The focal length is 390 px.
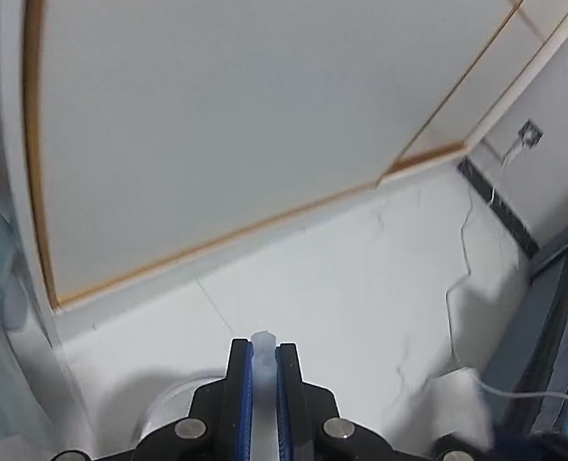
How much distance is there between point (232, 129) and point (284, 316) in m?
0.441

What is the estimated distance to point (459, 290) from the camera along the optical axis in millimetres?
1034

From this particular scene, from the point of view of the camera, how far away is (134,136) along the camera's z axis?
1.053 ft

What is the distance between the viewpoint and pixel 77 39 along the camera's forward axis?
20.5cm

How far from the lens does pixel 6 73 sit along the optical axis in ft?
0.612

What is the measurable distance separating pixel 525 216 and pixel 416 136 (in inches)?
33.49

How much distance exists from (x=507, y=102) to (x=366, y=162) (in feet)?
2.919

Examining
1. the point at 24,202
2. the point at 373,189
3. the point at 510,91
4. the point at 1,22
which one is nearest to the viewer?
the point at 1,22

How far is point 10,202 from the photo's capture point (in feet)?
0.900

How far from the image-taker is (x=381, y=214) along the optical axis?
108.4 centimetres

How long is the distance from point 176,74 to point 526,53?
1.148m

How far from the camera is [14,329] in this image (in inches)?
18.85

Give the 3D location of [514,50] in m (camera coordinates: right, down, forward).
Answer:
(0.623, -0.493, 0.823)

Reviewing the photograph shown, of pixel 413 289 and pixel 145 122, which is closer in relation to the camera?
pixel 145 122

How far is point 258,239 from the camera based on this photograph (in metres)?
0.766

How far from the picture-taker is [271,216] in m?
0.703

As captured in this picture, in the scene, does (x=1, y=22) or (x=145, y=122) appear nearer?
(x=1, y=22)

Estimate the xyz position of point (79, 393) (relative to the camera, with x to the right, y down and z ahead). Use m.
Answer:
(-0.320, 0.252, 0.504)

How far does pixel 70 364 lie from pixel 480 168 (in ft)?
5.189

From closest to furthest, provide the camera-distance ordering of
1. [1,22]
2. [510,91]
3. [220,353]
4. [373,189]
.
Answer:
[1,22]
[220,353]
[373,189]
[510,91]

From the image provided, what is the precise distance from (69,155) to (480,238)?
1327mm

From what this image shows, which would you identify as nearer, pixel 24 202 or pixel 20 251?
pixel 24 202

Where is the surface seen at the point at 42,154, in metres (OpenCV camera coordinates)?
(-0.189, -0.064, 0.259)
